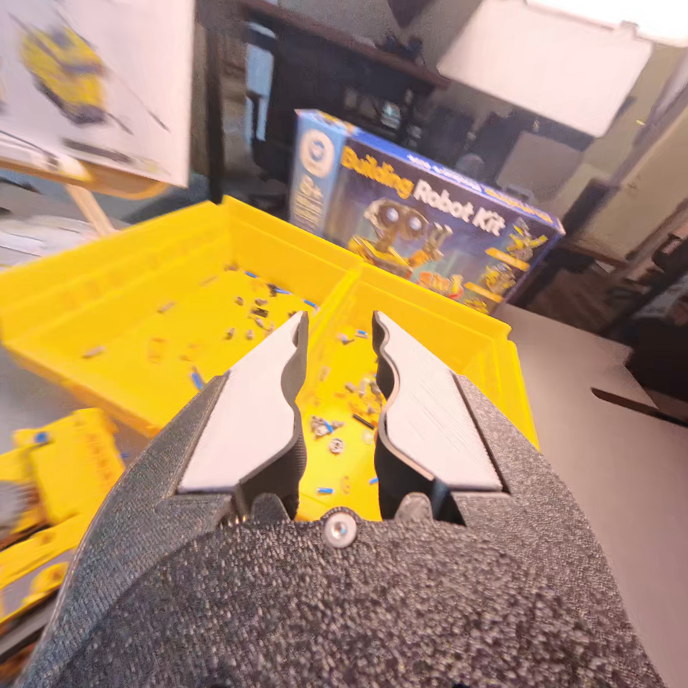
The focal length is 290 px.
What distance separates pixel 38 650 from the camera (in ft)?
0.14

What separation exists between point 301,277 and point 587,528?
41.8 centimetres

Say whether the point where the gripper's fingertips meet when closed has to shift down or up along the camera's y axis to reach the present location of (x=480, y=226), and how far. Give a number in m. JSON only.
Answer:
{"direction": "up", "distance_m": 0.117}

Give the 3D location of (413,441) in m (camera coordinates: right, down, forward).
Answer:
(0.017, 0.024, 0.072)

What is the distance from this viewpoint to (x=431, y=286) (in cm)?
38.6

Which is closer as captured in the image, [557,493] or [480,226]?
[557,493]

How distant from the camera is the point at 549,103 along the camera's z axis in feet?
0.90

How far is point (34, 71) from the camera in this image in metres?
0.21

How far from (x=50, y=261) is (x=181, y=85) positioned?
17.6cm

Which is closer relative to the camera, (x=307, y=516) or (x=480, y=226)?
(x=307, y=516)

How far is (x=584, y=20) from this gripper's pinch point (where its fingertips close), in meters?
0.37

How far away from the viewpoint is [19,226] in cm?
35.7

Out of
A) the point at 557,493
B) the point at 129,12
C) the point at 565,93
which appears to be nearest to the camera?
the point at 557,493

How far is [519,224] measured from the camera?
307 mm

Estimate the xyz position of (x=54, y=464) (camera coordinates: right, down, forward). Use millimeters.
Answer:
(-139, 58, 139)

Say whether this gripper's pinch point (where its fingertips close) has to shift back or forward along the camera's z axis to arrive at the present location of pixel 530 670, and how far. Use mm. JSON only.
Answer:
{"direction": "back", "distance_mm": 115}

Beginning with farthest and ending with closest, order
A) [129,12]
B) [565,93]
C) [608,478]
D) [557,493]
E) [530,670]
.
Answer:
[608,478], [565,93], [129,12], [557,493], [530,670]

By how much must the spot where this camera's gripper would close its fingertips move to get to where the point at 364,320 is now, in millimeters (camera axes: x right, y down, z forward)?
(31, -20, 277)

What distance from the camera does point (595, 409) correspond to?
0.38m

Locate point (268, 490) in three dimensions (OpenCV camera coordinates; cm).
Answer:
(-1.7, 3.4, 6.7)

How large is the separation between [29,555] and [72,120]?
0.29m

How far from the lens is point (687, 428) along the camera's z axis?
40.9 cm

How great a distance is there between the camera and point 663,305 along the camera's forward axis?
2020mm

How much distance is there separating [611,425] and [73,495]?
20.31 inches

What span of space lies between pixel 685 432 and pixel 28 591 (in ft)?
2.17

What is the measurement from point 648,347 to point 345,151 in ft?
1.83

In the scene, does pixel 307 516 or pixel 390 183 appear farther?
pixel 390 183
